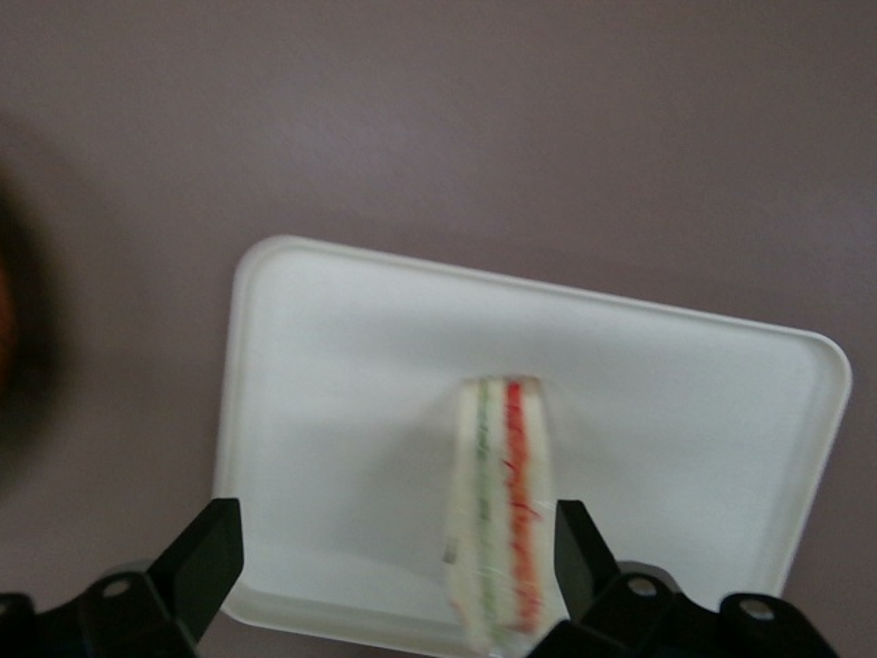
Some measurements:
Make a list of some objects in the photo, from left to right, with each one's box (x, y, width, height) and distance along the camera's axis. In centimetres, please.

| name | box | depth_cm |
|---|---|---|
| white tray | [215, 237, 636, 418] | 34.1 |
| wrapped sandwich | [445, 377, 118, 280] | 30.7 |

